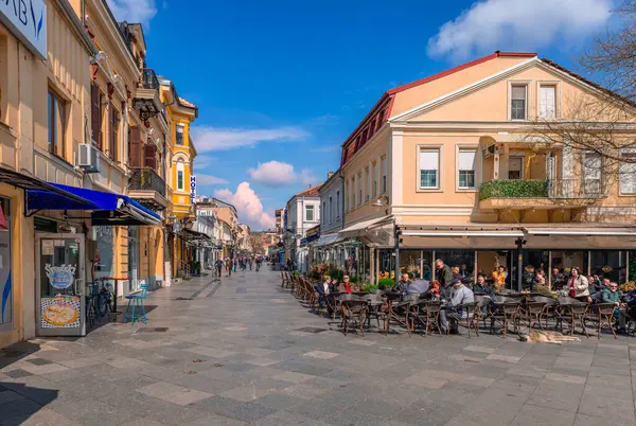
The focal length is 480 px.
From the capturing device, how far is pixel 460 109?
65.5 ft

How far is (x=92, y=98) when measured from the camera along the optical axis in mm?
13867

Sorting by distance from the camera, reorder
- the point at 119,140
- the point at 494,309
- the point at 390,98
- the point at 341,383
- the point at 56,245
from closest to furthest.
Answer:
the point at 341,383, the point at 56,245, the point at 494,309, the point at 119,140, the point at 390,98

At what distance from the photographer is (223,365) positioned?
7699mm

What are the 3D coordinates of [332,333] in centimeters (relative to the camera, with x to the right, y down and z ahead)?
(32, 273, 1097)

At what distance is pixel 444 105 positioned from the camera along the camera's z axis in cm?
1998

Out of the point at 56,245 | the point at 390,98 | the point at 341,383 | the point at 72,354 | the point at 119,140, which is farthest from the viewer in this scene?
the point at 390,98

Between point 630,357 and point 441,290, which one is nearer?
point 630,357

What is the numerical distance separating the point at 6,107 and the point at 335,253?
20.2 meters

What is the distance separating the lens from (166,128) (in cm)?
2727

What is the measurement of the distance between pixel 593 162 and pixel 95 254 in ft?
62.2

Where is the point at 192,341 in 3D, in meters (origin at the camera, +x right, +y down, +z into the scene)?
(-2.51, 2.57, 9.64)

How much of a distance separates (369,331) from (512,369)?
4.11 metres

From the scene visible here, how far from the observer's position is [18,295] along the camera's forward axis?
900 cm

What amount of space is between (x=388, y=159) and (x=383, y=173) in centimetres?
124

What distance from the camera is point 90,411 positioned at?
214 inches

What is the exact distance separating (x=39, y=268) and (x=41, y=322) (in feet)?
3.52

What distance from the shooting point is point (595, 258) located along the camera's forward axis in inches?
753

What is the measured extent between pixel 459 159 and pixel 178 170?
18485 mm

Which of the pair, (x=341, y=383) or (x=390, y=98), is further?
(x=390, y=98)

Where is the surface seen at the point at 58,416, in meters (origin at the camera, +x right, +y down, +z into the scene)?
(-2.81, 2.22, 5.25)

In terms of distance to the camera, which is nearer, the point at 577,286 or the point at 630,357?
the point at 630,357

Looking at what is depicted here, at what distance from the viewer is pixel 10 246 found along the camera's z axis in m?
8.88
